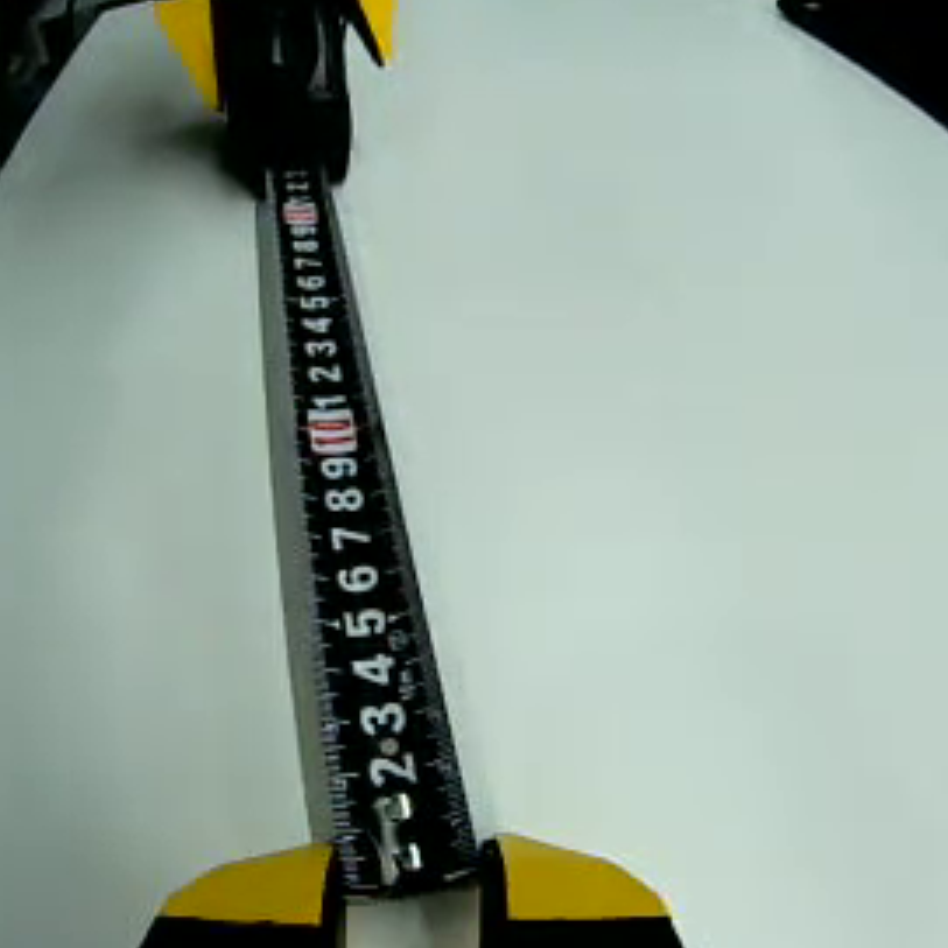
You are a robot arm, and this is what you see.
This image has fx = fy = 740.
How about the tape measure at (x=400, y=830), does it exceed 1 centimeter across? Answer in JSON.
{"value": true}
